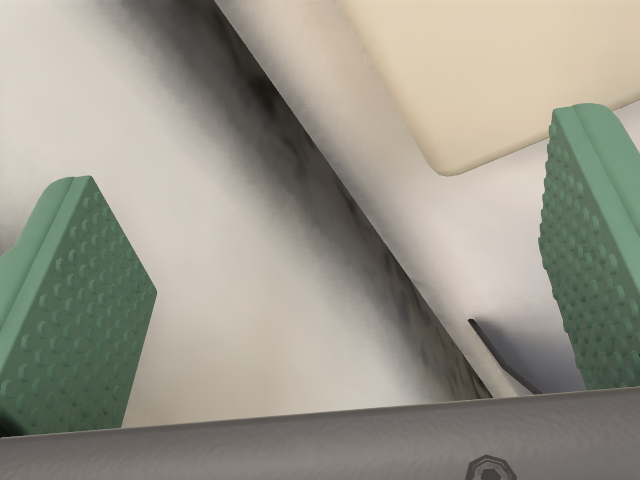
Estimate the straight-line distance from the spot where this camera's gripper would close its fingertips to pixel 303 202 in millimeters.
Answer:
164

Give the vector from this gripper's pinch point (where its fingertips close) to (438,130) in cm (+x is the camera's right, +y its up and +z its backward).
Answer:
(3.3, 2.6, -4.4)

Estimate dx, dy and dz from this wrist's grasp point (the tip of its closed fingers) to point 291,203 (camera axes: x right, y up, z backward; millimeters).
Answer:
(-15, 11, -149)

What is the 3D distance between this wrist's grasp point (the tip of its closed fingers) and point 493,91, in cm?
6.7

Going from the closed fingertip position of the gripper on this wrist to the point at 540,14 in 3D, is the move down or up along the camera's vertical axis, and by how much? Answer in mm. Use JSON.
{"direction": "up", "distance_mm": 50}

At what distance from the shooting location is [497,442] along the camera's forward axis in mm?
62

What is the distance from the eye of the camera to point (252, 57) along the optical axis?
0.30 meters

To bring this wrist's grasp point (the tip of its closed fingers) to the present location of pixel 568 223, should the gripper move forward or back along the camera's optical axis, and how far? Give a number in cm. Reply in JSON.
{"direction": "back", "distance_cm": 2.2}

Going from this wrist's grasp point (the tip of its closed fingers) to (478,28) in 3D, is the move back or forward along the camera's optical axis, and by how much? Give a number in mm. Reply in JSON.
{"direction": "forward", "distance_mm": 22}

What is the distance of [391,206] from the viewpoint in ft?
0.87

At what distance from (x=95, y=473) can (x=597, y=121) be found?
9.5 centimetres

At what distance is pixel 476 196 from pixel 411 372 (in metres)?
0.13

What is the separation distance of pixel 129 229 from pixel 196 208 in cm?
3.8

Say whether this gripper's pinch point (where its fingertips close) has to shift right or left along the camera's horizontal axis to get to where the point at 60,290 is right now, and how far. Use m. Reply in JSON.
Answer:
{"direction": "left", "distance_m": 0.047}

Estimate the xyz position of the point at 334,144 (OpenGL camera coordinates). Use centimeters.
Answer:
(0.6, 3.9, -24.8)

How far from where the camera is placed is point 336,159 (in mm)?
259

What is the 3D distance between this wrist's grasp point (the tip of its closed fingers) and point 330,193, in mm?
205

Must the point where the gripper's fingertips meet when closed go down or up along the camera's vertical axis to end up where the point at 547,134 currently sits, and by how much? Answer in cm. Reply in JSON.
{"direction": "up", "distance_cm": 2.5}

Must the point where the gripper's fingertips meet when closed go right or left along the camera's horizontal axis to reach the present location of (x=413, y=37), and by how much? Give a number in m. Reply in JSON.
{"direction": "right", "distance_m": 0.023}

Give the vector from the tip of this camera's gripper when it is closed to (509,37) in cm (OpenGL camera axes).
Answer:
(4.7, 4.6, -2.4)
